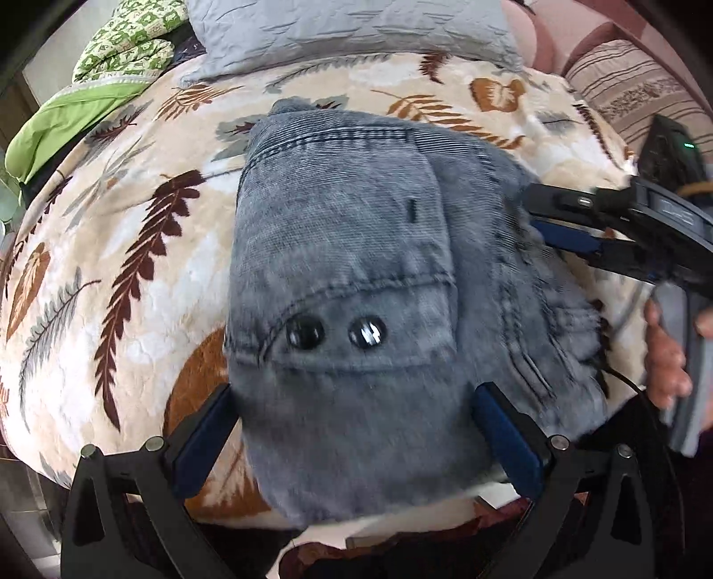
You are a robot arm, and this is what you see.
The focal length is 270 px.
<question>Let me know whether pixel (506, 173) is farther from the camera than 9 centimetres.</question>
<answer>yes</answer>
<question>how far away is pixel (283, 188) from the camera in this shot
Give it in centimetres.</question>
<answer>12 centimetres</answer>
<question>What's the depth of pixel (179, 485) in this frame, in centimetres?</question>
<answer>5 centimetres</answer>
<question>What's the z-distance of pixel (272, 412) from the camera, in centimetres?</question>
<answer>10 centimetres</answer>
